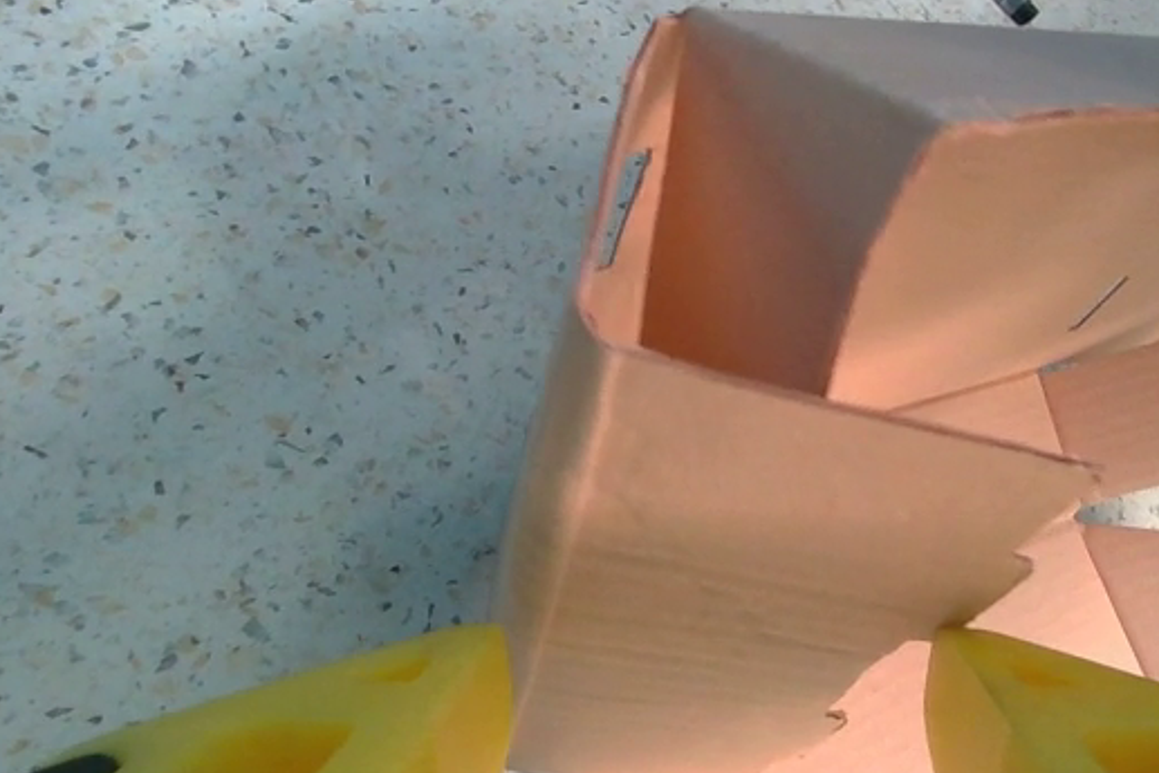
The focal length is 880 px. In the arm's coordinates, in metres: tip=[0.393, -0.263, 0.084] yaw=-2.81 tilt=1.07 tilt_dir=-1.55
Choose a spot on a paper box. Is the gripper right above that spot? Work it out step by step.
Paper box: at (754, 399)
Spot straight below the gripper: (717, 673)
Error right in the image ~ -0.018 m (measured in the arm's xy plane; from this camera angle, the point appears right of the landing spot)
Error up in the image ~ 0.012 m
Image right, in the arm's axes = (cos(yaw), sin(yaw)) = (cos(-2.81), sin(-2.81)) = (-0.946, -0.326)
Image up, in the arm's axes = (-sin(yaw), cos(yaw)) = (0.326, -0.946)
Move = error right * image right + error up * image up = -0.018 * (-0.946, -0.326) + 0.012 * (0.326, -0.946) = (0.021, -0.005) m
Goal = tip + move = (0.393, -0.263) + (0.021, -0.005) = (0.414, -0.268) m
Distance to move = sqrt(0.021**2 + (-0.005)**2) = 0.022 m
Lined up (within 0.02 m)? 0.022 >= 0.02, so no
